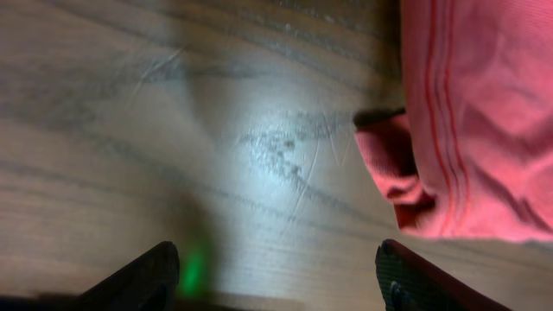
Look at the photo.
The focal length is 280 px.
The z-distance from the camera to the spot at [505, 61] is 97 mm.
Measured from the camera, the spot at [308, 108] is 116 mm away.
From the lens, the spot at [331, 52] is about 103 mm away.
